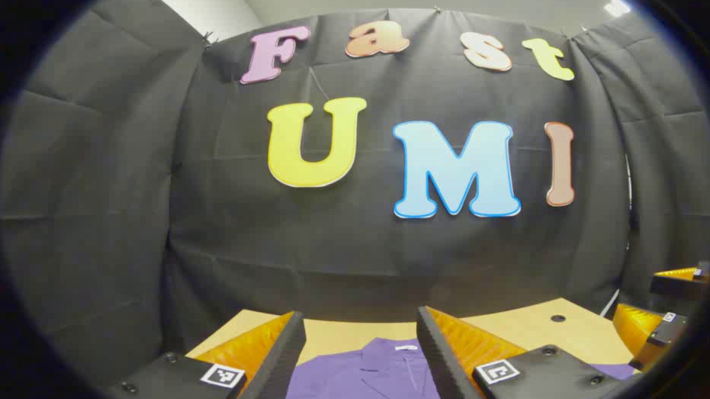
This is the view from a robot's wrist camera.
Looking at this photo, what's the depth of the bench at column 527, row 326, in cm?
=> About 20.9 centimetres
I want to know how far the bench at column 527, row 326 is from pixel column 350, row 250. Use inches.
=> About 10.4 inches
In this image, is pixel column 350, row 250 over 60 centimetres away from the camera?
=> No
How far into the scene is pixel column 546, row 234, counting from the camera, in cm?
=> About 26.2 centimetres
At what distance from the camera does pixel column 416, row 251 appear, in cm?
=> About 28.5 centimetres
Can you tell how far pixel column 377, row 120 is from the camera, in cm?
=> About 31.4 centimetres
